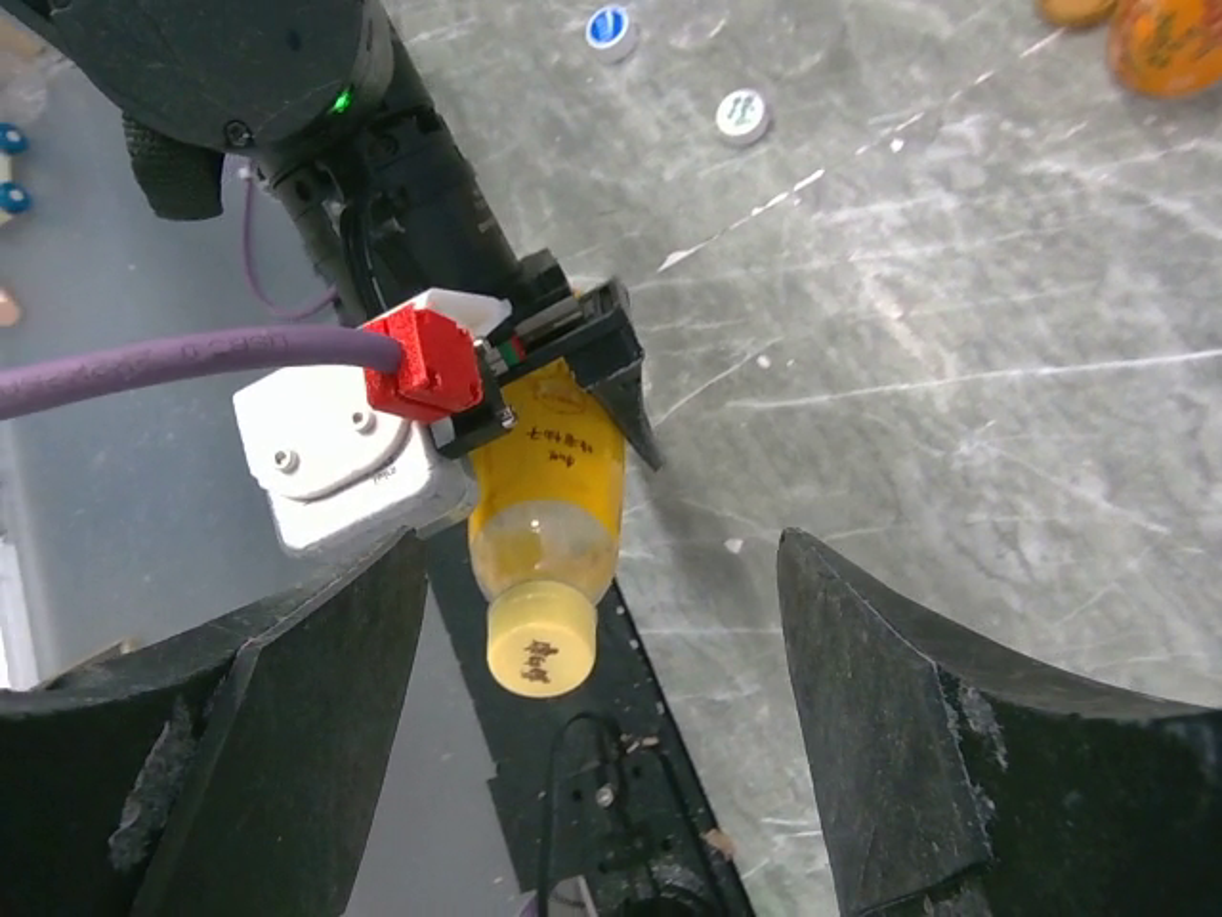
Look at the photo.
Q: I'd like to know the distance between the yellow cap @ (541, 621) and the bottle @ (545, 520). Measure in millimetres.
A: The distance is about 38mm.
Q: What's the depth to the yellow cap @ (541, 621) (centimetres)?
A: Close to 20.1cm.
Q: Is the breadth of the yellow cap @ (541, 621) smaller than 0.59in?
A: nope
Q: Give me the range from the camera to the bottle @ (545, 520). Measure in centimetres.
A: 22.9cm.
